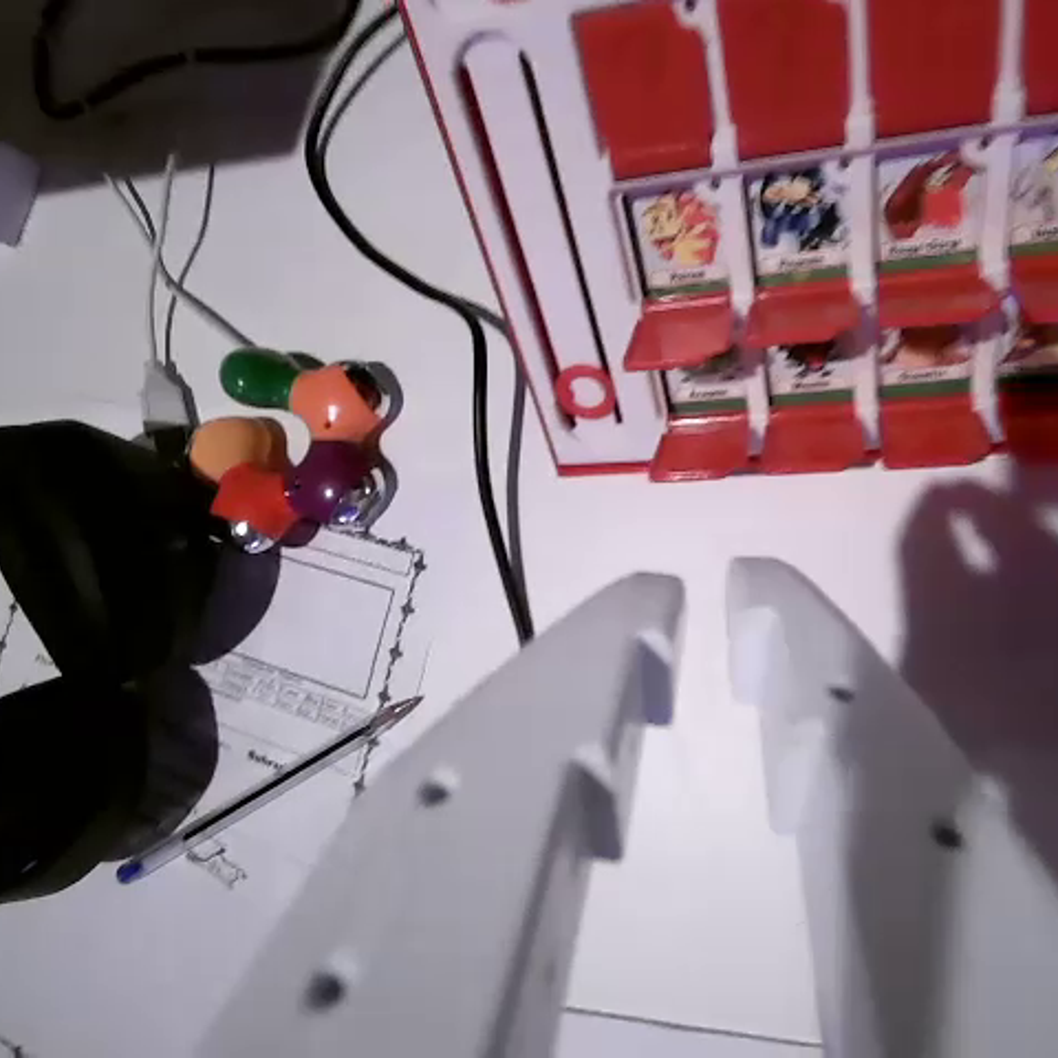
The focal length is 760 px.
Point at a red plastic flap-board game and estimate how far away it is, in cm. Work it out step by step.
Position in the image: (785, 45)
Edges: (728, 80), (846, 71)
Span in pixels = √((846 − 728)² + (80 − 71)²) = 118 px
Actual span ≈ 2.6 cm
Depth = focal length × actual span ÷ span in pixels = 760 × 2.6 ÷ 118 = 16.7 cm
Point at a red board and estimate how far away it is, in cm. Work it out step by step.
Position in the image: (644, 65)
Edges: (589, 100), (706, 78)
Span in pixels = √((706 − 589)² + (100 − 78)²) = 119 px
Actual span ≈ 2.8 cm
Depth = focal length × actual span ÷ span in pixels = 760 × 2.8 ÷ 119 = 17.9 cm
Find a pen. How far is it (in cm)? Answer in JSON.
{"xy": [203, 827], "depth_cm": 28.8}
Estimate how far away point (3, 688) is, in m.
0.327
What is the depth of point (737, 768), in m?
0.240
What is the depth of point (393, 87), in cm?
30.7
